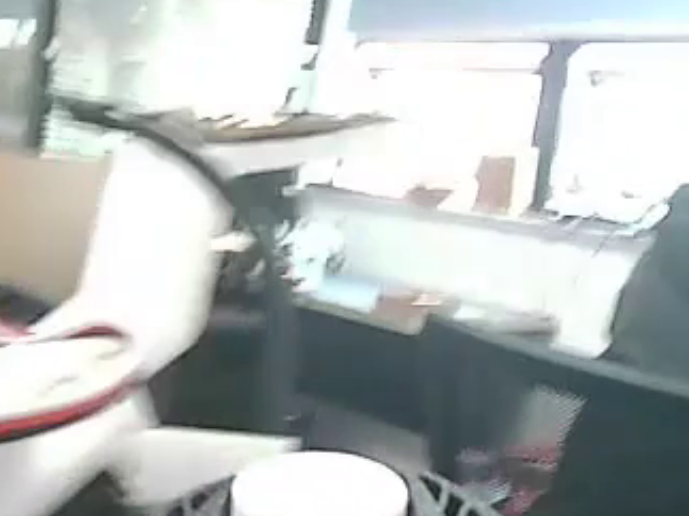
Roughly how much farther back than the surface at [604, 73] is the surface at [419, 169] (metres)? No need to be exact.

About 0.4 meters.

Not the pixel distance, the real one: how far is the surface at [525, 252] from the surface at [491, 178] (metres)? No need to be exact.

About 0.2 meters.

What's the distance from my viewpoint to the surface at [530, 33] (metres)? No need to be exact.

About 2.4 meters.

distance the surface at [604, 73] and the surface at [530, 33]
Answer in metres. No need to be exact.

About 0.2 meters.

Where along the depth axis is the surface at [491, 178], counting from the camera (metres)? No need to be exact.

About 2.5 meters.

How far is the surface at [664, 154] located from the surface at [419, 169] (metres)? No need to be exact.

About 0.7 meters.

How far off is the surface at [525, 252] from whoever took this picture (metres)? No need to be exact.

About 2.4 meters.

